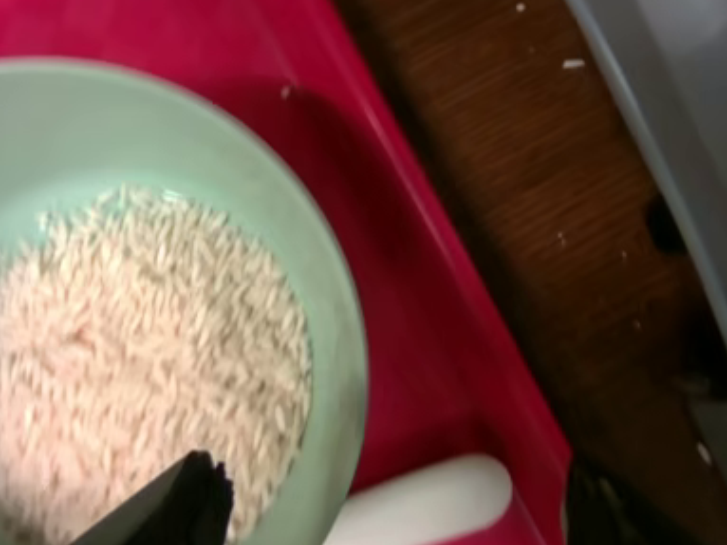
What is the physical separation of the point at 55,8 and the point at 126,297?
78 mm

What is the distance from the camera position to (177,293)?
15.3 centimetres

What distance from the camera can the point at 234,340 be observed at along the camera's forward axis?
15.2cm

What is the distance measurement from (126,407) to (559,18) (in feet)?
0.497

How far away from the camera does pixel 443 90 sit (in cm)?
16.5

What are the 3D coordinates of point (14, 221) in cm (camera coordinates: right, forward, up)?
(-8.3, 15.0, 1.2)

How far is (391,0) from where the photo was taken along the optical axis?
0.165 meters

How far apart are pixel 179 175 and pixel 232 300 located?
3.2 cm

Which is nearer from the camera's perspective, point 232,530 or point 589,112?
point 232,530

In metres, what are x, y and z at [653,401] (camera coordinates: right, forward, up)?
(0.080, 0.166, -0.036)

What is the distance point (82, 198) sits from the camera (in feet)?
0.501

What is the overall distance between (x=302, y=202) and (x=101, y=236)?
6.5cm

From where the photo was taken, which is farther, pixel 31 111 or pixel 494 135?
pixel 494 135

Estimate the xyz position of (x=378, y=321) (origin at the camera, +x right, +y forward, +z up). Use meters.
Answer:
(0.004, 0.162, -0.013)

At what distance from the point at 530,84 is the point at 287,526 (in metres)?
0.128

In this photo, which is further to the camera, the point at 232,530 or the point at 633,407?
the point at 633,407

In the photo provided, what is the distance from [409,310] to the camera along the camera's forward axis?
16.2cm

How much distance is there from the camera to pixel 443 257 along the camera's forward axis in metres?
0.149

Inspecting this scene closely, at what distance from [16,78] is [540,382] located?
0.140 meters

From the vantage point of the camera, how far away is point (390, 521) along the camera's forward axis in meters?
0.155

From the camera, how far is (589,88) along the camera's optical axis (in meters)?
0.167
